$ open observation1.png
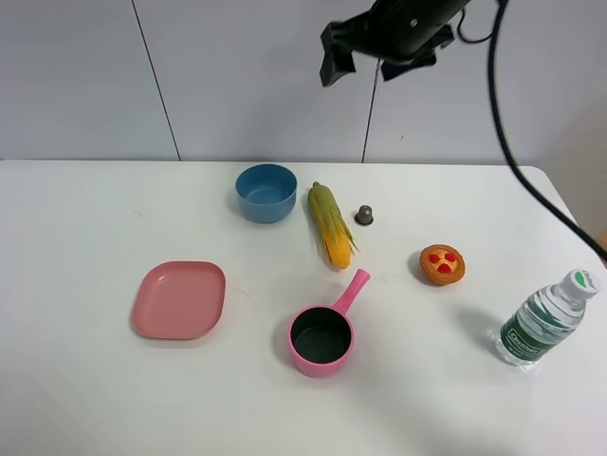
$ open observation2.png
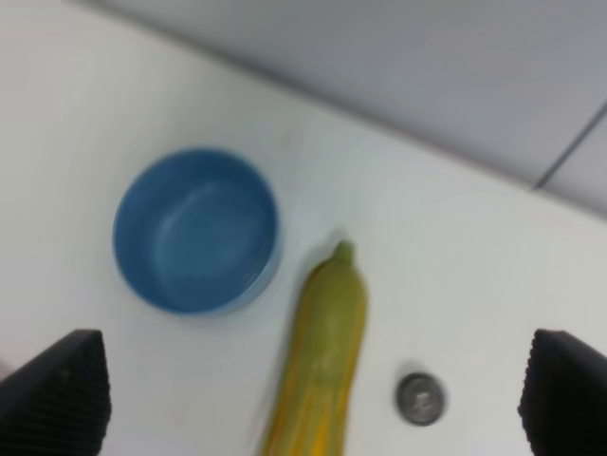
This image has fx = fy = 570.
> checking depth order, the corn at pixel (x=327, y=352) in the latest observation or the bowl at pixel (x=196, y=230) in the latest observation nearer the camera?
The corn
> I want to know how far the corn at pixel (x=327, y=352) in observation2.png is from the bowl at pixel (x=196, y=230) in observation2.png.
0.144m
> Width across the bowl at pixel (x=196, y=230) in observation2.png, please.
0.119m
